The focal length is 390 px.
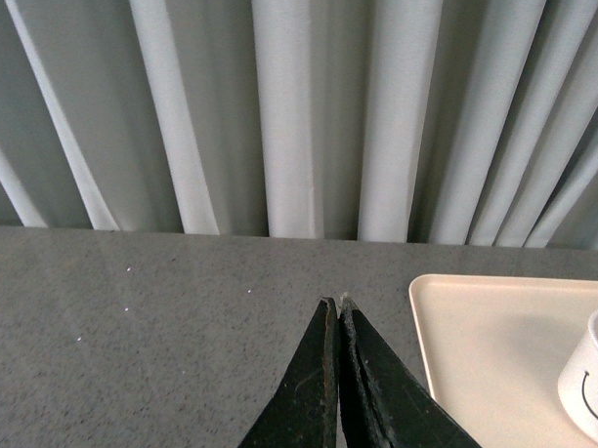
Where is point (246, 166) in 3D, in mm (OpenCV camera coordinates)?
(-73, -81, 547)

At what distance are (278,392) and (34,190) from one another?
628mm

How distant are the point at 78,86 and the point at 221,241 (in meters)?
0.26

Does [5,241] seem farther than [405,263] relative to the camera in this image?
Yes

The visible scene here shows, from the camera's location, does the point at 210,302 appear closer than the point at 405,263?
Yes

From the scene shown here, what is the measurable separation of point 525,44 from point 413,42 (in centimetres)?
10.8

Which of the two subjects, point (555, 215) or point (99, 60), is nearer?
point (99, 60)

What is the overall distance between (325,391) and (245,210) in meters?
0.53

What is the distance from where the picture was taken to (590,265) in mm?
517

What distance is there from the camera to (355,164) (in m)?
0.53

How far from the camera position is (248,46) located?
1.477ft

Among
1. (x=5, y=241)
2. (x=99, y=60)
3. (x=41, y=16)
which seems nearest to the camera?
(x=41, y=16)

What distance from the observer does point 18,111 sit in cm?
50.2

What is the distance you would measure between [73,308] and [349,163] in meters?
0.39

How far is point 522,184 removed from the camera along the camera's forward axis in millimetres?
495

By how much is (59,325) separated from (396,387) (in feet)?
1.53

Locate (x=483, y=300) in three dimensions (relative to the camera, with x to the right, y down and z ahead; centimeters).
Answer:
(21.8, 9.0, 45.9)

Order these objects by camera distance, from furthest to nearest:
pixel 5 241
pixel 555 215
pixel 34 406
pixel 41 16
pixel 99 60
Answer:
1. pixel 5 241
2. pixel 555 215
3. pixel 99 60
4. pixel 41 16
5. pixel 34 406

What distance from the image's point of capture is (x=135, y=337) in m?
0.41

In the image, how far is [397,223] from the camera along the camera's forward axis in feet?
1.80

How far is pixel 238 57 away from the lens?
0.46 meters

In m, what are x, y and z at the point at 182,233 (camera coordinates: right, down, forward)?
(-0.187, 0.016, 0.623)

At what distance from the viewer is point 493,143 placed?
45.6 cm
